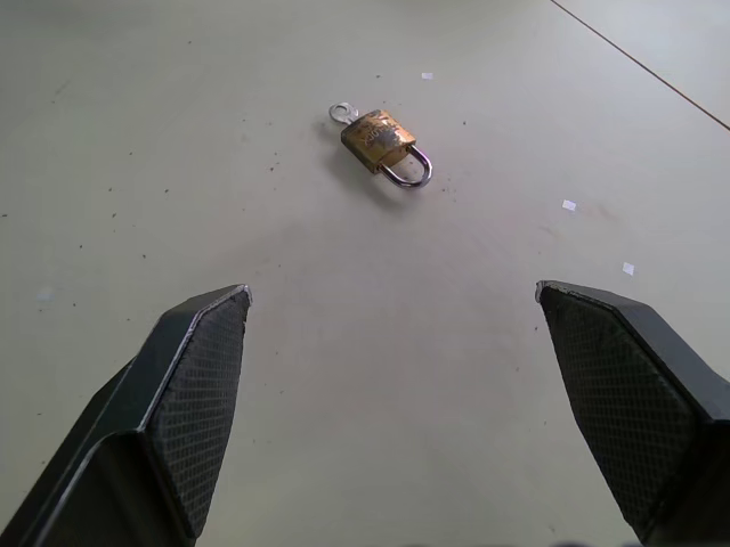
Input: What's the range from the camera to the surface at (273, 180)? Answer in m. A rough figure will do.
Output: The estimated depth of the surface at (273, 180) from the camera is 0.19 m.
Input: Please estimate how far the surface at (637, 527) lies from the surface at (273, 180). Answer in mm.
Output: The distance of the surface at (637, 527) from the surface at (273, 180) is about 164 mm.
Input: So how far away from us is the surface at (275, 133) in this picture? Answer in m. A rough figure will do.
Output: The surface at (275, 133) sits 0.20 m from the camera.
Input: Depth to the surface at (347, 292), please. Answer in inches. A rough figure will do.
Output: In this image, the depth of the surface at (347, 292) is roughly 7 in.
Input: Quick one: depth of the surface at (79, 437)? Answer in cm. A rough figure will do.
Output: The range from the camera to the surface at (79, 437) is 6 cm.
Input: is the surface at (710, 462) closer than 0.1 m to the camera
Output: Yes.
